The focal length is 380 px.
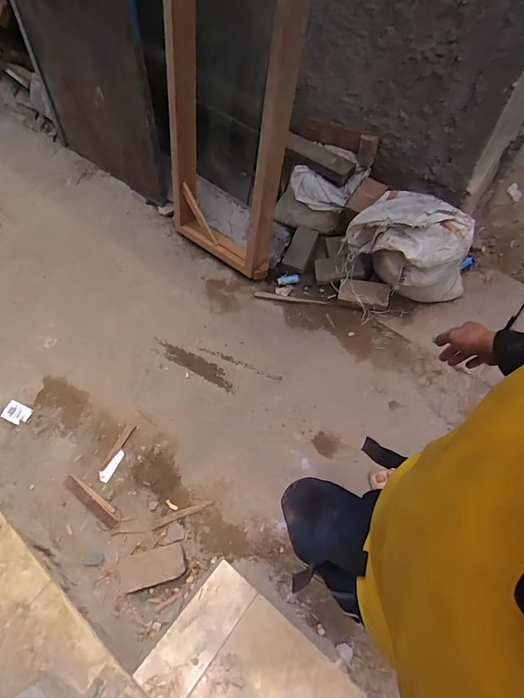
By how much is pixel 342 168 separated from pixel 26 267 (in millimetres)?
1637

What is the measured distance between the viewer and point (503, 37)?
1148mm

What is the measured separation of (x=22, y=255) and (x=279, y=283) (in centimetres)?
136.8

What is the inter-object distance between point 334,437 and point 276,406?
259 mm

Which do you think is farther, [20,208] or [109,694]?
[20,208]

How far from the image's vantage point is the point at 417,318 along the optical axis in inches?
65.89

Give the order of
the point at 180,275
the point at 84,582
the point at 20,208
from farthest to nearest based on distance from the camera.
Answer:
the point at 20,208
the point at 180,275
the point at 84,582

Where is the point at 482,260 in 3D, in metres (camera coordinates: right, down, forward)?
(1.014, -0.409, 1.768)

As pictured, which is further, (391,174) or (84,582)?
(391,174)

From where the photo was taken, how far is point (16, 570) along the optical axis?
1261 mm

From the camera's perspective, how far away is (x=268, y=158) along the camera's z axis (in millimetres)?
1415

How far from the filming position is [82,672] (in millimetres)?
1136

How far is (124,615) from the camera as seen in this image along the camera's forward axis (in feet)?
4.15

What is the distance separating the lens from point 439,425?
1460 millimetres

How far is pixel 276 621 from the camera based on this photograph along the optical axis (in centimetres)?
123.8

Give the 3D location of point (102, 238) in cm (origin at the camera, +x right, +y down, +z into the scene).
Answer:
(-83.2, -57.8, 200.6)

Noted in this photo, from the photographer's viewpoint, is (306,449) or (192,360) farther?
(192,360)

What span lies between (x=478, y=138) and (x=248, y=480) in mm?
1554

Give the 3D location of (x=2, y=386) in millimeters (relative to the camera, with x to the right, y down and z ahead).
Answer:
(-1160, 166, 1712)

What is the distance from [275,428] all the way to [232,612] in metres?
0.62

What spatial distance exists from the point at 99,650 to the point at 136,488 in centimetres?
49.4

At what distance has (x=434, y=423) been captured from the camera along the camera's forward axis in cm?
147.0

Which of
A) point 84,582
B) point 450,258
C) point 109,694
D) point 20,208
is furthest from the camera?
point 20,208
